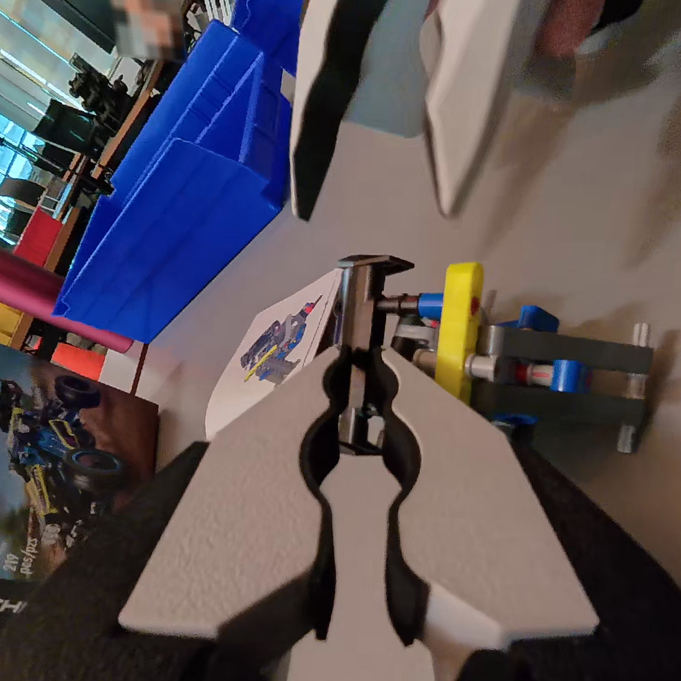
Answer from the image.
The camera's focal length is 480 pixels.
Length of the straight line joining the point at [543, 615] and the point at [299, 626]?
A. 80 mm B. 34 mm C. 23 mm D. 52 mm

B. 34 mm

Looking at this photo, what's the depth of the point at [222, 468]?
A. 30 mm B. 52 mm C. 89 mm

C. 89 mm

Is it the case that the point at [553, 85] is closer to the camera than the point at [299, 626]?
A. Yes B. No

B. No

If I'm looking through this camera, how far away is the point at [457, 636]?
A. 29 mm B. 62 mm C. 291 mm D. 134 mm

B. 62 mm

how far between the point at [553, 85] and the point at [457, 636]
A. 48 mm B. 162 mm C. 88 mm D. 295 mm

B. 162 mm

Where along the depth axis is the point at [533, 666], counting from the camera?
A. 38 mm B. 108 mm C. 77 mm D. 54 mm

D. 54 mm

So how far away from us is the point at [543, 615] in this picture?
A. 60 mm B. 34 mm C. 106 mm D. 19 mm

A. 60 mm

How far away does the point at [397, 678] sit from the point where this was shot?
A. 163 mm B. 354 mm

A. 163 mm

